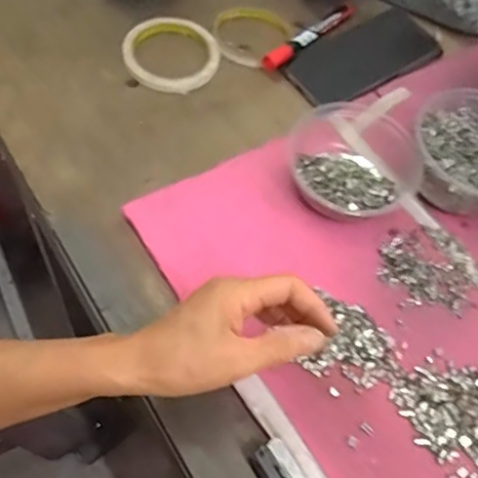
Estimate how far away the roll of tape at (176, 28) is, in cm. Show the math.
Edge pixels: (122, 55), (221, 55)
Actual size across the view ≈ 10.1 cm
Size in the image = 221 − 122 = 99 px
Focal length ≈ 580 px
Depth = focal length × actual size / size in the image = 580 × 10.1 / 99 = 59.2 cm
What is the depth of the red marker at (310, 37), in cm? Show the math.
Edge pixels: (262, 67), (352, 9)
Actual size across the view ≈ 11.5 cm
Size in the image = √((352 − 262)² + (67 − 9)²) = 107 px
Depth = focal length × actual size / size in the image = 580 × 11.5 / 107 = 62.3 cm
